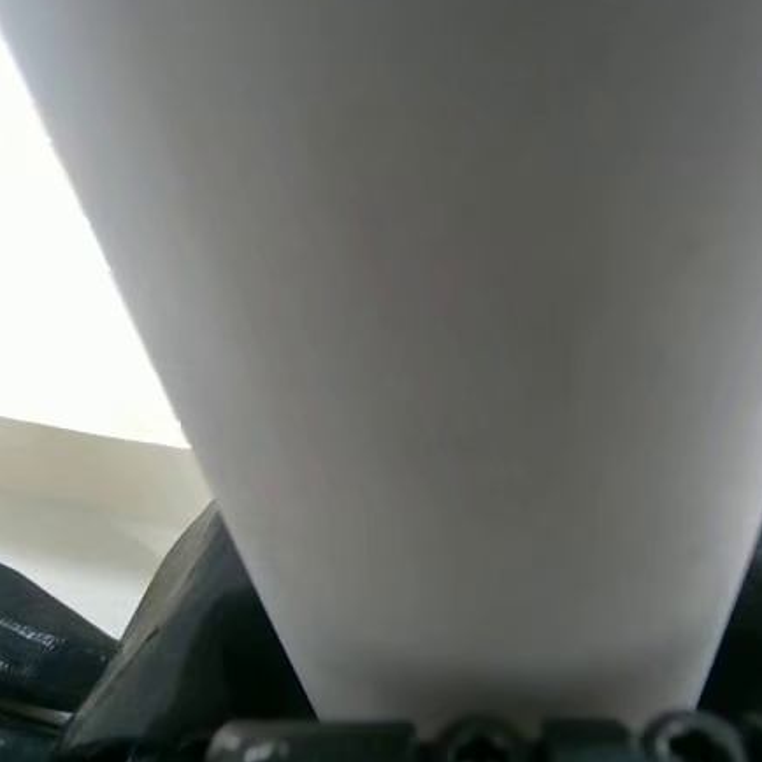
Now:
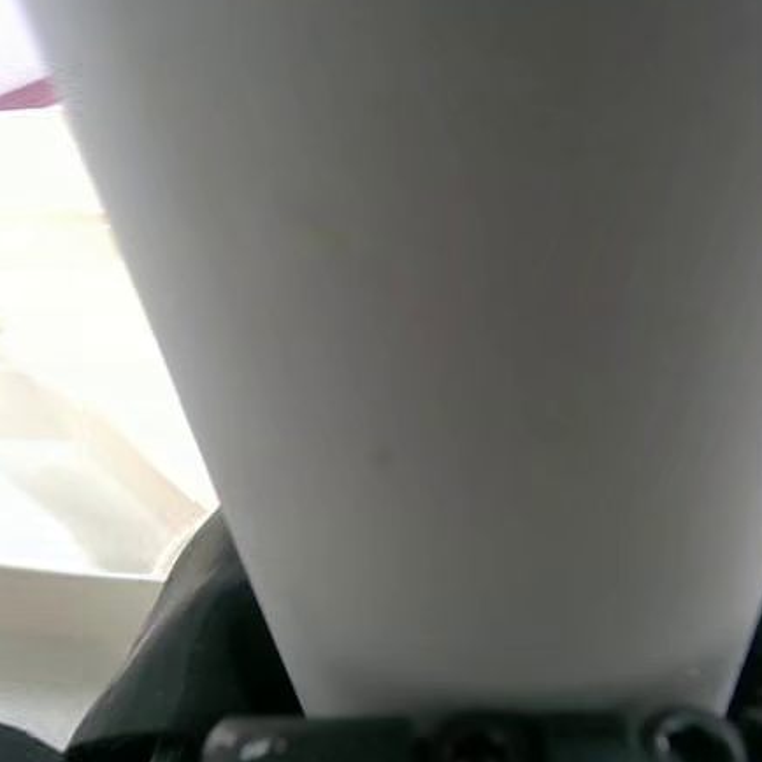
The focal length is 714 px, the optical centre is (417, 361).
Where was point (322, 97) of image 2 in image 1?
out of view
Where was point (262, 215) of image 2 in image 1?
out of view
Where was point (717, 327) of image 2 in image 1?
out of view
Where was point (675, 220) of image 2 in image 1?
out of view
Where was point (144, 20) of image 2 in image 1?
out of view
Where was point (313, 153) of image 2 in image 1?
out of view
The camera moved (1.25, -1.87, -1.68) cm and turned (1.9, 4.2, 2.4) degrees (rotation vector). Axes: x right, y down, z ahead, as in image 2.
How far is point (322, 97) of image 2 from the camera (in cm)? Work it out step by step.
In image 1: out of view, so can't triangulate
Estimated depth ≈ 4.2 cm
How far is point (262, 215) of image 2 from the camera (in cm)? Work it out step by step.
In image 1: out of view, so can't triangulate
Estimated depth ≈ 4.7 cm
